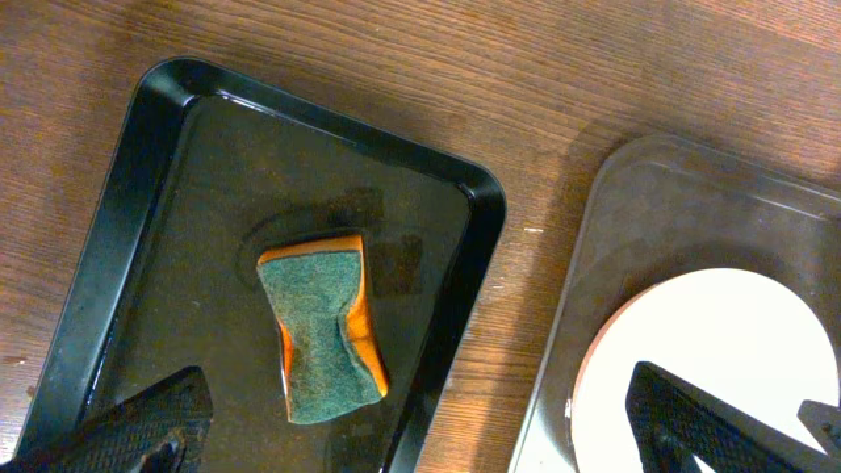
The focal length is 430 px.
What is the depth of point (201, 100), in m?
0.23
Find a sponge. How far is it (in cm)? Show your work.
Pixel: (310, 273)
Edges: (281, 338), (371, 320)
Apparent size = sqrt((371 - 281)^2 + (338 - 320)^2) = 92 px
Real size: about 5.0 cm
Distance = focal length * real size / apparent size = 430 * 5.0 / 92 = 23.4 cm
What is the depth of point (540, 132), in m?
0.27
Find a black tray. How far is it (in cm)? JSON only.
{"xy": [250, 171], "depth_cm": 24.2}
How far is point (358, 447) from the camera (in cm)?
26.2
